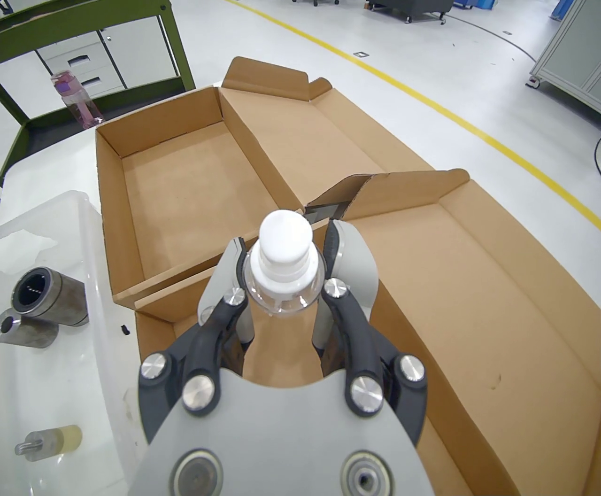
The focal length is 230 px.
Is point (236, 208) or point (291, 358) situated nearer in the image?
point (291, 358)

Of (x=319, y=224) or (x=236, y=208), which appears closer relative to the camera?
(x=319, y=224)

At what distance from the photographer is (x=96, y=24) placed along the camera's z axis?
448mm

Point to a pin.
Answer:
(47, 442)

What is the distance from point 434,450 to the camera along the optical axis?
0.191 metres

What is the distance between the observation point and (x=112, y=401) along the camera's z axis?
0.143m

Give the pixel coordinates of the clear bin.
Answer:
(47, 212)

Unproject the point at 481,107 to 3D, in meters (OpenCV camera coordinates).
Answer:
(1.427, -0.989, 1.557)

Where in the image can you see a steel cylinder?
[28, 330]

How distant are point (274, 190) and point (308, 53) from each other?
7.763ft

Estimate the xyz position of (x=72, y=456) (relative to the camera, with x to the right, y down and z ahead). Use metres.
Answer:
(-0.226, 0.225, 0.198)

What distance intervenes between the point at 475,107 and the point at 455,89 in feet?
0.915

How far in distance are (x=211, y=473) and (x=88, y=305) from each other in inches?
7.85

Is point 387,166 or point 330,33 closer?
point 387,166

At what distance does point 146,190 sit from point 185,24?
3619mm

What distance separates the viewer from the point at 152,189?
362 millimetres

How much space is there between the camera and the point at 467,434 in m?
0.159

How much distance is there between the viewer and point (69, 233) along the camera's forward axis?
0.874ft

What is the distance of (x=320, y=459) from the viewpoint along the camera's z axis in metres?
0.047

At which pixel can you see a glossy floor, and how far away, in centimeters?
(469,47), 220.5 centimeters

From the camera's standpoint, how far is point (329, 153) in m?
0.348

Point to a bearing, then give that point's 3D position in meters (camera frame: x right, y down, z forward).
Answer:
(47, 293), at (-0.246, 0.055, 0.210)
